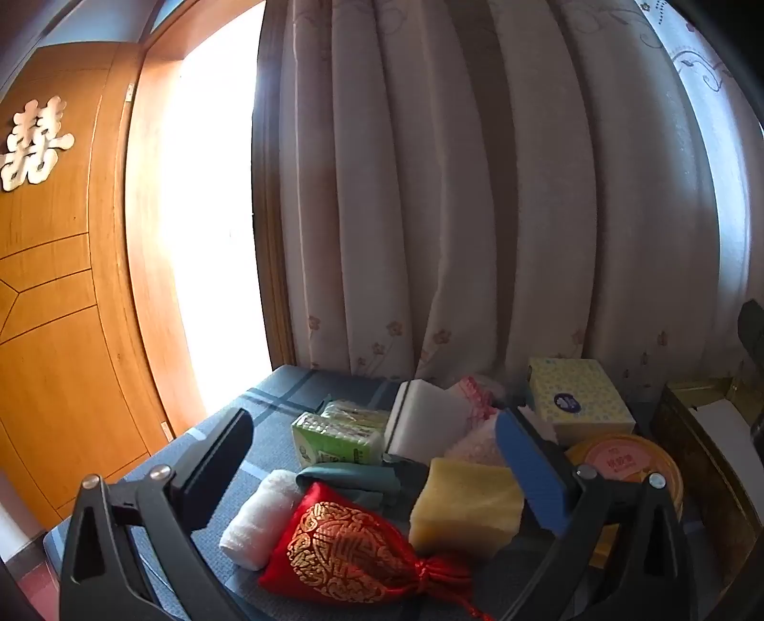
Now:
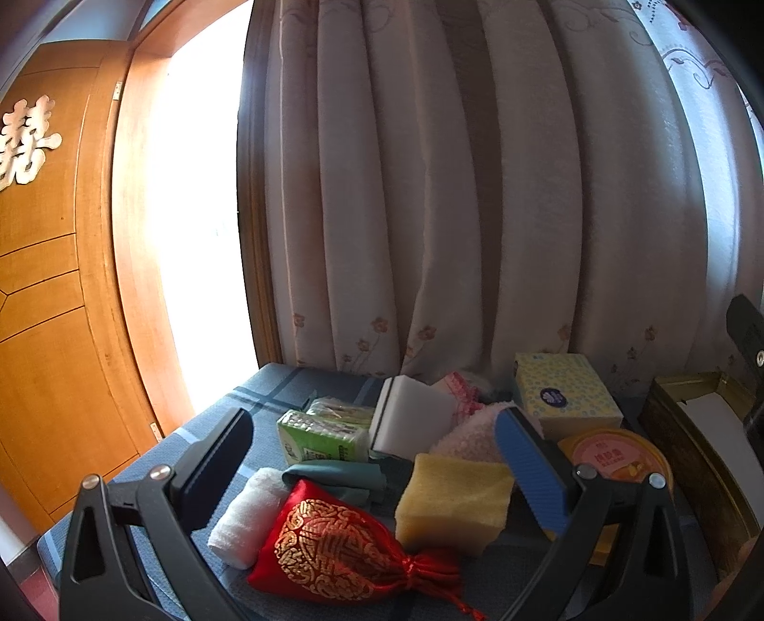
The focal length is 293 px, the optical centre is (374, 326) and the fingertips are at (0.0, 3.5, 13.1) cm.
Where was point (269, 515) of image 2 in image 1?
[282, 517]
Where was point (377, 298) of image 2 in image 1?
[392, 302]
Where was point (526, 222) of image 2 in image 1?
[541, 227]
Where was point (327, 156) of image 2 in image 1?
[343, 159]
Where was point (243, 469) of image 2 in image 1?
[256, 471]
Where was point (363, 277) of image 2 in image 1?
[379, 281]
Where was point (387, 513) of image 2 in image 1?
[400, 516]
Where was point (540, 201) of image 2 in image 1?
[553, 205]
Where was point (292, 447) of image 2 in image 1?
[306, 449]
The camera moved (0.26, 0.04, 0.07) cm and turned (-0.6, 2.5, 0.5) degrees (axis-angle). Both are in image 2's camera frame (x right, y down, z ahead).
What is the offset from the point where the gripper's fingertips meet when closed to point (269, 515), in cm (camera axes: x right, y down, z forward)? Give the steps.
Match in image 1: (282, 517)
Lens distortion: too large to triangulate
Depth by eye ≈ 14.8 cm
Right of the camera ≈ -6.6 cm
Down from the camera ≈ 11.9 cm
From the fingertips = (right, down, depth) - fingertips = (-6.6, 11.9, 14.8) - (0.0, 3.5, 13.1) = (-6.6, 8.4, 1.7) cm
Is that point where the fingertips would close? no
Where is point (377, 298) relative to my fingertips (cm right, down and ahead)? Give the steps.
Match in image 1: (392, 302)
Lens distortion: small
Corrected for the turn = (392, 302) rotated by (0.6, -2.5, -0.5) degrees = (379, 299)
Shift in x = 379 - 377 = 2 px, too small to triangulate
Depth by eye ≈ 32.8 cm
Right of the camera = (x - centre x) * depth / focal length = (377 - 374) * 32.8 / 293 = 0.3 cm
Down from the camera = (y - centre y) * depth / focal length = (298 - 326) * 32.8 / 293 = -3.1 cm
From the fingertips = (right, down, depth) - fingertips = (0.3, -3.1, 32.8) - (0.0, 3.5, 13.1) = (0.3, -6.6, 19.7) cm
Is that point where the fingertips would close? no
